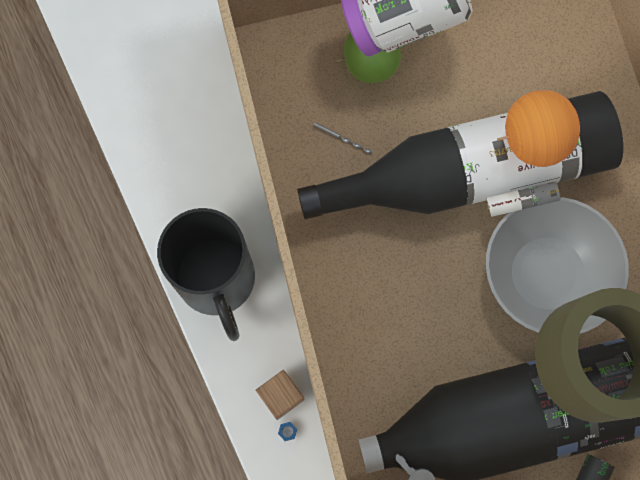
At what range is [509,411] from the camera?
2.711ft

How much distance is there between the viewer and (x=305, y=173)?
969 millimetres

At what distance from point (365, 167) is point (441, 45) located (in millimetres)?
152

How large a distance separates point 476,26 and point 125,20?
362 mm

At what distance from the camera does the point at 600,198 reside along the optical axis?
3.151 feet

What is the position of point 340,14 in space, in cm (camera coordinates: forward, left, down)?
(100.9, -2.1, -23.2)

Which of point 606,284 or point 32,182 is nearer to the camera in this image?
point 606,284

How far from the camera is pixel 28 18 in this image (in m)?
1.91

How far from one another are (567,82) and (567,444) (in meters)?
0.37

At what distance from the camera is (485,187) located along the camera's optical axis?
90.3cm

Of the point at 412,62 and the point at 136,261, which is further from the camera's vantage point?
the point at 136,261

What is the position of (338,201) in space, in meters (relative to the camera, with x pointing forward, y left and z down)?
(0.910, -0.017, -0.036)

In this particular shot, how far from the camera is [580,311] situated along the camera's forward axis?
78.0 centimetres

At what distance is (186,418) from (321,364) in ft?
2.81

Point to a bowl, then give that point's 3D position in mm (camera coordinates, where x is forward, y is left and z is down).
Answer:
(553, 260), at (942, -225, 20)

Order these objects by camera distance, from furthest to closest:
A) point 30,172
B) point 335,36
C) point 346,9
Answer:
point 30,172 > point 335,36 > point 346,9

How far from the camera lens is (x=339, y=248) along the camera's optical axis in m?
0.95

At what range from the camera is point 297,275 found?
94.5cm

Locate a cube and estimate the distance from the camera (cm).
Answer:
(280,394), 88.9 cm
